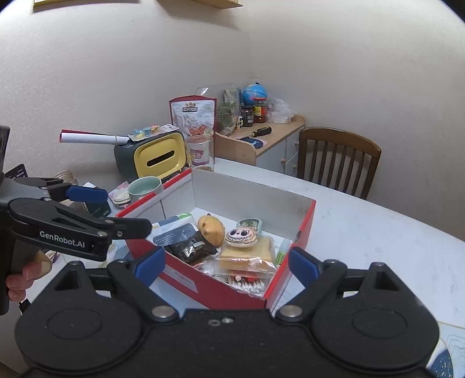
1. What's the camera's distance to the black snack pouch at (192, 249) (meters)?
0.359 m
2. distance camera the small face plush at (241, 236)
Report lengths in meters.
0.325 m
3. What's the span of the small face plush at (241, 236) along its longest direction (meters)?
0.051 m
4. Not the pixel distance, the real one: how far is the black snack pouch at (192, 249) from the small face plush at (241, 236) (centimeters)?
9.2 cm
